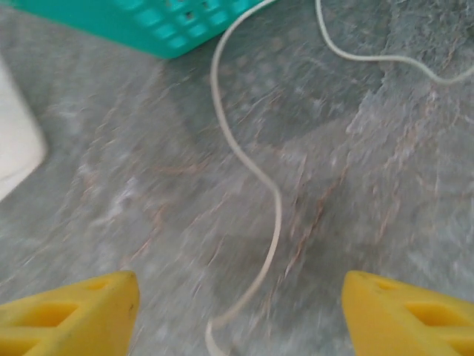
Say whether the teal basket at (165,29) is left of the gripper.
yep

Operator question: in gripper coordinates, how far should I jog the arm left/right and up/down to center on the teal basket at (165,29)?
left: 0.030 metres and up: 0.075 metres

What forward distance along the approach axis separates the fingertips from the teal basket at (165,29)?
approx. 0.059 metres

